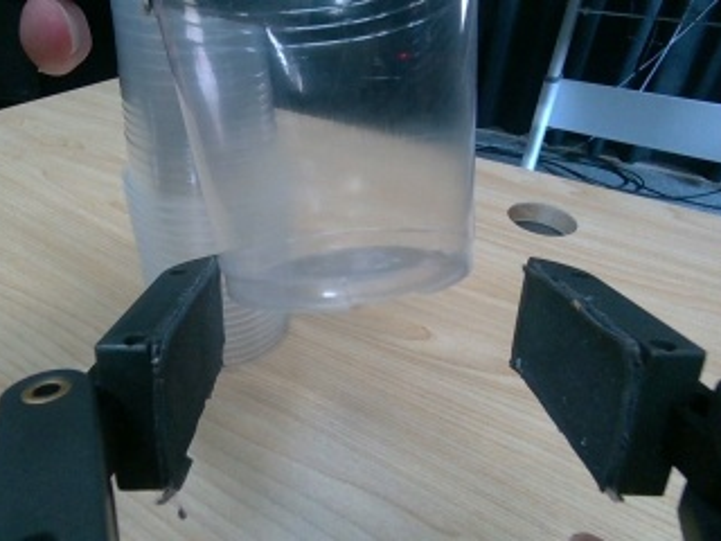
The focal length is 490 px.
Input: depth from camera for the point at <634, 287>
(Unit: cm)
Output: About 31.7 centimeters.
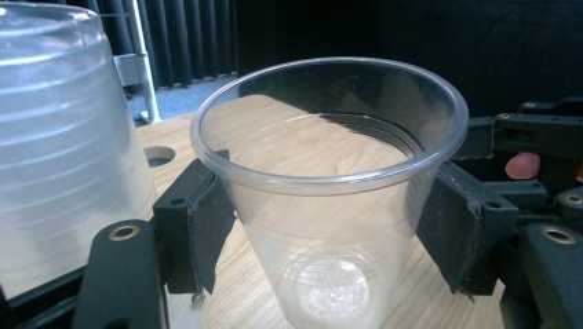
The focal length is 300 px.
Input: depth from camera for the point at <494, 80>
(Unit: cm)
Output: About 93.3 centimeters.
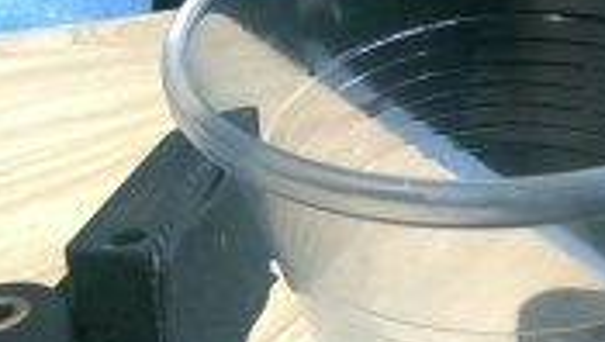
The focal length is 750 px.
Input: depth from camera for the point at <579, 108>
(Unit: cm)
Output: About 12.2 centimeters.
